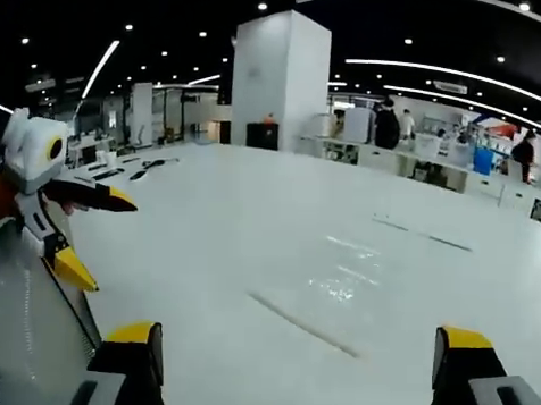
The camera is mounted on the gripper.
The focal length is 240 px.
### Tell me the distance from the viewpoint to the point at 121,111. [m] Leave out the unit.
5.249

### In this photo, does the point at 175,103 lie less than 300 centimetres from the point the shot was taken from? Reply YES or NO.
NO

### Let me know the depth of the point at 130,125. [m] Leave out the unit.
5.314

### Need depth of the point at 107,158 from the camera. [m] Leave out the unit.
1.085

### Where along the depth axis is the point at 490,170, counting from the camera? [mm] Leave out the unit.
1508

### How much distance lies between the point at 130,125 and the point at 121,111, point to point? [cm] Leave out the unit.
56.5

